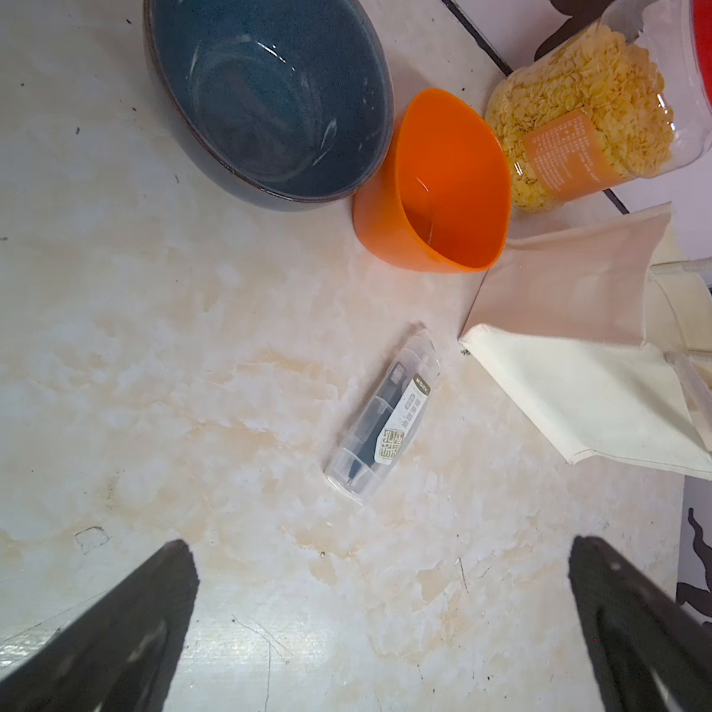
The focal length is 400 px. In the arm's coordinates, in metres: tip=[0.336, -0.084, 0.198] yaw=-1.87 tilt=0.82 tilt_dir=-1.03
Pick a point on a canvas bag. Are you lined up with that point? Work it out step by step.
Canvas bag: pixel (594, 330)
Spot straight below the gripper: (205, 457)
Error right in the image ≈ 0.228 m
Error up in the image ≈ 0.078 m
Image right, in the arm's axes = (cos(yaw), sin(yaw)) = (cos(-1.87), sin(-1.87)) = (-0.295, -0.956)
Image up, in the arm's axes = (-sin(yaw), cos(yaw)) = (0.956, -0.295)
Move = error right · image right + error up · image up = 0.228 · (-0.295, -0.956) + 0.078 · (0.956, -0.295) = (0.007, -0.241) m
Goal = tip + move = (0.336, -0.084) + (0.007, -0.241) = (0.343, -0.325) m
Length of the move = √(0.007² + (-0.241)²) = 0.241 m
Lined up (within 0.02 m)? 0.241 ≥ 0.02, so no
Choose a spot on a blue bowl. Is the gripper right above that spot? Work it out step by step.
Blue bowl: pixel (269, 72)
Spot straight below the gripper: (205, 457)
Error right in the image ≈ 0.026 m
Error up in the image ≈ 0.235 m
Image right, in the arm's axes = (cos(yaw), sin(yaw)) = (cos(-1.87), sin(-1.87)) = (-0.295, -0.956)
Image up, in the arm's axes = (-sin(yaw), cos(yaw)) = (0.956, -0.295)
Move = error right · image right + error up · image up = 0.026 · (-0.295, -0.956) + 0.235 · (0.956, -0.295) = (0.217, -0.094) m
Goal = tip + move = (0.336, -0.084) + (0.217, -0.094) = (0.553, -0.178) m
Length of the move = √(0.217² + (-0.094)²) = 0.236 m
Lined up (within 0.02 m)? 0.236 ≥ 0.02, so no
